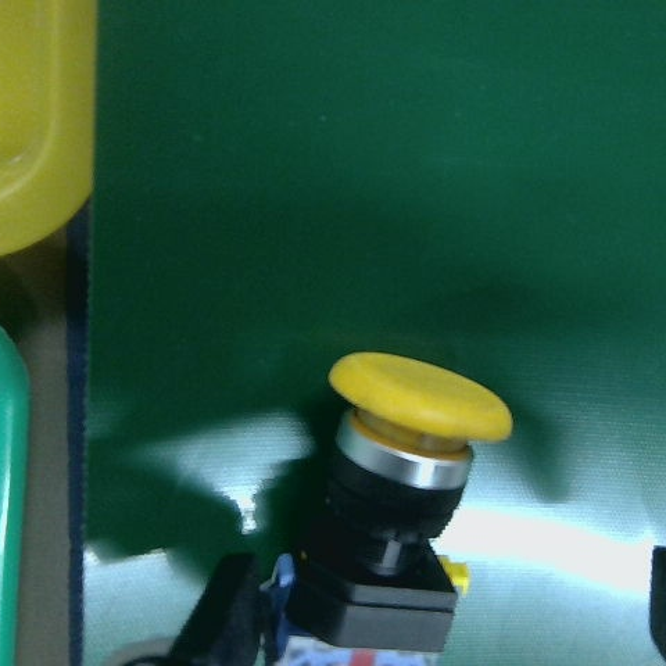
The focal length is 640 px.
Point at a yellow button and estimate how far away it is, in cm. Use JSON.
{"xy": [419, 396], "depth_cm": 12.7}
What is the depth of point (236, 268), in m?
0.136
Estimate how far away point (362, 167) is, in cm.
13.8
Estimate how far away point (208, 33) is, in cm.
12.7
